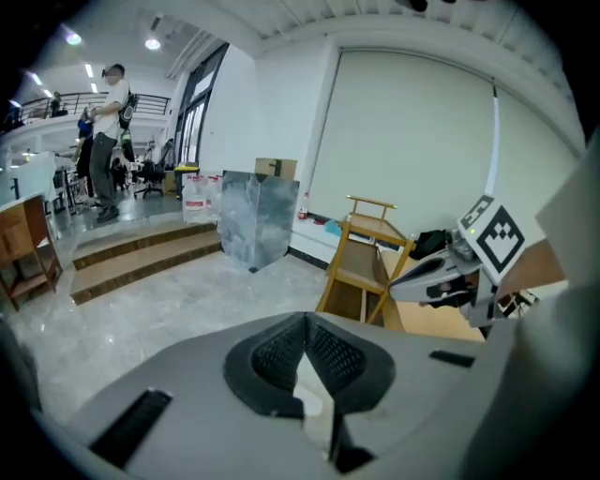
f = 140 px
Input: Depth of the silver wrapped box at (254,217) from the viewer? A rough figure will do.
Output: 39 in
Input: Depth of the spot at (219,172) from the viewer? A rough figure will do.
Output: 76 in
Input: Depth of the spot at (241,201) from the viewer? A rough figure will do.
Output: 41 in
Input: Depth of the spot at (318,248) from the viewer? A rough figure will do.
Output: 56 in
Input: Depth of the spot at (383,238) from the viewer? A rough figure will do.
Output: 18 in
Input: Depth of the spot at (187,281) from the viewer? A rough figure will do.
Output: 34 in
